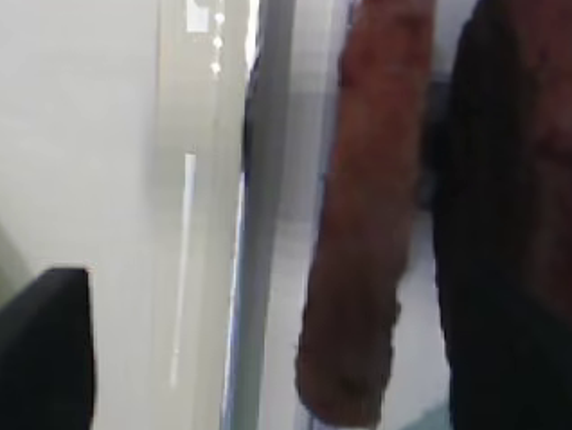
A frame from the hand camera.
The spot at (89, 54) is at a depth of 8.6 in.
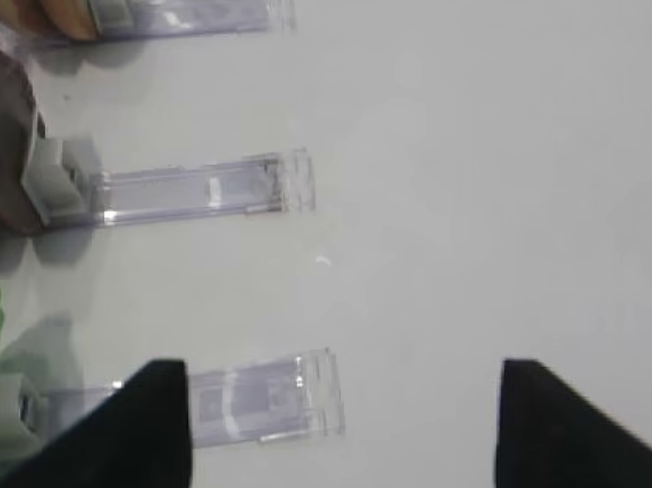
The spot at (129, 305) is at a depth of 14.6 in.
